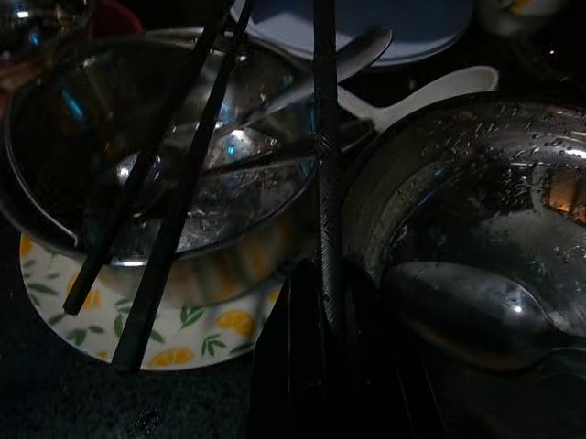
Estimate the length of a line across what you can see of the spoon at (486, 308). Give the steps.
Real span ≈ 4.1 cm
Edges: (461, 358), (503, 276)
Apparent span = sqrt((503 - 461)^2 + (358 - 276)^2) = 92 px
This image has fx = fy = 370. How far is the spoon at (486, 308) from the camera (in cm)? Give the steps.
Distance = focal length * real span / apparent span = 370 * 4.1 / 92 = 16.5 cm
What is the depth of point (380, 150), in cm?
15.4
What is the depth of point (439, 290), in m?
0.16
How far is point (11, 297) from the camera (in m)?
0.19
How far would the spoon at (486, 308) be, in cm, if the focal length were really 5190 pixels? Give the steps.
Distance = focal length * real span / apparent span = 5190 * 4.1 / 92 = 231.3 cm
